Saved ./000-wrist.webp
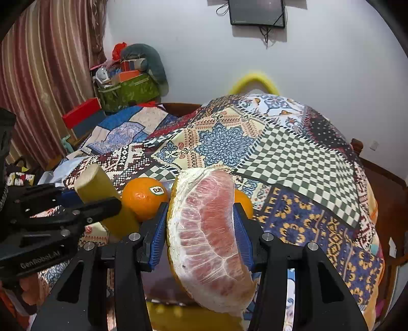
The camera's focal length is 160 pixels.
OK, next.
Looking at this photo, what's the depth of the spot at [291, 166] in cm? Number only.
27.0
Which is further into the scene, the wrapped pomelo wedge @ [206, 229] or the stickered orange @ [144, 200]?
stickered orange
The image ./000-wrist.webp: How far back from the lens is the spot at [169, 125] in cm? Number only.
51.5
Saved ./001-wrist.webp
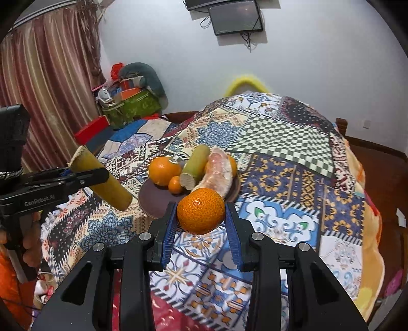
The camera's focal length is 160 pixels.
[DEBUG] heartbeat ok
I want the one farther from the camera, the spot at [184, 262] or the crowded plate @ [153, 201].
crowded plate @ [153, 201]
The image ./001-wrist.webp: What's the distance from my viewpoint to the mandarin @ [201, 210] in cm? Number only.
10.1
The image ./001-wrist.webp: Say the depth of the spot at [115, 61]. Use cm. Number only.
146.3
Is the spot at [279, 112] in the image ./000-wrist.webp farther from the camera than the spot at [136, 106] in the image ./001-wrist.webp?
No.
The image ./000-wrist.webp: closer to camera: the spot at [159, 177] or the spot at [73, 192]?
spot at [73, 192]
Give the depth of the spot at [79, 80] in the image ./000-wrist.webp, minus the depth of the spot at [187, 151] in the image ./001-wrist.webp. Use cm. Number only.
65.9
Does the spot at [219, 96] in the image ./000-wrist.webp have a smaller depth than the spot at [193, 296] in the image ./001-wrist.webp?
No.
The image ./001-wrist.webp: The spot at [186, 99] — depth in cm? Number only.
153.4
